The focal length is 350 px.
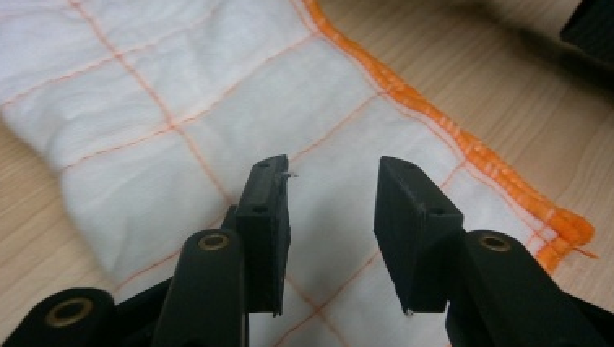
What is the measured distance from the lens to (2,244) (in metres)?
0.116

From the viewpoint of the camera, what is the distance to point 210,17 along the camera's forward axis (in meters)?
0.159

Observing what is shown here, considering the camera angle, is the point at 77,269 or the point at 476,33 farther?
the point at 476,33

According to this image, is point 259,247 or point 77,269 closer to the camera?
point 259,247

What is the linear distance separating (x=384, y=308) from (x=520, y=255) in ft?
0.201

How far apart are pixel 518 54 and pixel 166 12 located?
177 mm

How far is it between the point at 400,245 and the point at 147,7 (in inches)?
6.06

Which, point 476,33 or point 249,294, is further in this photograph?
point 476,33

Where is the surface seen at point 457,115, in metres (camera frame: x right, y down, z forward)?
(0.068, -0.026, 0.161)

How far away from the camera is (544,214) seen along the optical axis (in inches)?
5.50

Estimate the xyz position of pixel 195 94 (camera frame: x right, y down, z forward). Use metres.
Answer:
(-0.045, -0.032, 0.140)

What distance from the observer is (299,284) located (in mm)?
119

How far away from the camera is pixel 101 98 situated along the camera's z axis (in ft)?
0.420

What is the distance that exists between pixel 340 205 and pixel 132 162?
7.7 cm

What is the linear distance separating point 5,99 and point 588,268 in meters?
0.222

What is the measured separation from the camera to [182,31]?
15.4 cm

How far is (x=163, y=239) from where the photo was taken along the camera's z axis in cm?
12.2

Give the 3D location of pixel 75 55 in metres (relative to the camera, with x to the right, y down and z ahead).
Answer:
(-0.093, -0.047, 0.138)

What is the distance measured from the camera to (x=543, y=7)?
0.670 ft

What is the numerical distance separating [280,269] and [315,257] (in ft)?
0.162

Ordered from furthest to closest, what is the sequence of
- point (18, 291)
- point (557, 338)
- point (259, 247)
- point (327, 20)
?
point (327, 20), point (18, 291), point (259, 247), point (557, 338)

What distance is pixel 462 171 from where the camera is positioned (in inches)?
5.68

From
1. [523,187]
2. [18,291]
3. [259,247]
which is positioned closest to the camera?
[259,247]
